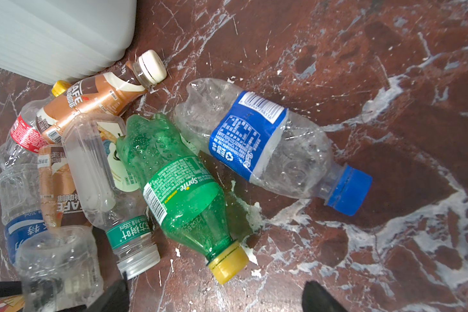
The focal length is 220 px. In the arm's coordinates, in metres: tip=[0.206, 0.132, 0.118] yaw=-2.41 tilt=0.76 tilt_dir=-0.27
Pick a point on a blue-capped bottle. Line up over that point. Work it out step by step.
Blue-capped bottle: pixel (268, 142)
Going straight down, the gripper lands at: (268, 246)
Offset right in the picture ≈ 0.011 m
Offset up in the picture ≈ 0.079 m
Picture right, in the arm's axes = (cos(yaw), sin(yaw)) = (cos(-2.41), sin(-2.41)) = (-0.744, -0.668)
Picture up, in the arm's axes = (-sin(yaw), cos(yaw)) = (0.668, -0.744)
Move = offset right · picture right + offset up · picture up = 0.011 · (-0.744, -0.668) + 0.079 · (0.668, -0.744) = (0.045, -0.066) m
Target = tip + move = (0.206, 0.132) + (0.045, -0.066) = (0.251, 0.066) m
Distance to move = √(0.045² + (-0.066)²) = 0.080 m
Already lined up (within 0.02 m)? 0.080 ≥ 0.02, so no
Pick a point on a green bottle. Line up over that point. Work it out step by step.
Green bottle: pixel (183, 193)
Going straight down, the gripper lands at: (268, 246)
Offset right in the picture ≈ -0.050 m
Offset up in the picture ≈ 0.043 m
Picture right, in the arm's axes = (cos(yaw), sin(yaw)) = (cos(-2.41), sin(-2.41)) = (-0.744, -0.668)
Picture up, in the arm's axes = (-sin(yaw), cos(yaw)) = (0.668, -0.744)
Move = offset right · picture right + offset up · picture up = -0.050 · (-0.744, -0.668) + 0.043 · (0.668, -0.744) = (0.066, 0.001) m
Target = tip + move = (0.206, 0.132) + (0.066, 0.001) = (0.272, 0.133) m
Distance to move = √(0.066² + 0.001²) = 0.066 m
Already lined up (within 0.02 m)? 0.066 ≥ 0.02, so no
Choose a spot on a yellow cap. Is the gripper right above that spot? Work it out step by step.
Yellow cap: pixel (230, 262)
Going straight down, the gripper lands at: (268, 246)
Offset right in the picture ≈ -0.019 m
Offset up in the picture ≈ -0.005 m
Picture right, in the arm's axes = (cos(yaw), sin(yaw)) = (cos(-2.41), sin(-2.41)) = (-0.744, -0.668)
Picture up, in the arm's axes = (-sin(yaw), cos(yaw)) = (0.668, -0.744)
Move = offset right · picture right + offset up · picture up = -0.019 · (-0.744, -0.668) + (-0.005) · (0.668, -0.744) = (0.011, 0.016) m
Target = tip + move = (0.206, 0.132) + (0.011, 0.016) = (0.217, 0.148) m
Distance to move = √(0.011² + 0.016²) = 0.019 m
Lined up (within 0.02 m)? 0.019 < 0.02, so yes
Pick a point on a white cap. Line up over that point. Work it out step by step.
White cap: pixel (153, 67)
Going straight down, the gripper lands at: (268, 246)
Offset right in the picture ≈ -0.112 m
Offset up in the picture ≈ 0.175 m
Picture right, in the arm's axes = (cos(yaw), sin(yaw)) = (cos(-2.41), sin(-2.41)) = (-0.744, -0.668)
Picture up, in the arm's axes = (-sin(yaw), cos(yaw)) = (0.668, -0.744)
Move = offset right · picture right + offset up · picture up = -0.112 · (-0.744, -0.668) + 0.175 · (0.668, -0.744) = (0.200, -0.055) m
Target = tip + move = (0.206, 0.132) + (0.200, -0.055) = (0.406, 0.077) m
Distance to move = √(0.200² + (-0.055)²) = 0.207 m
Already lined up (within 0.02 m)? 0.207 ≥ 0.02, so no
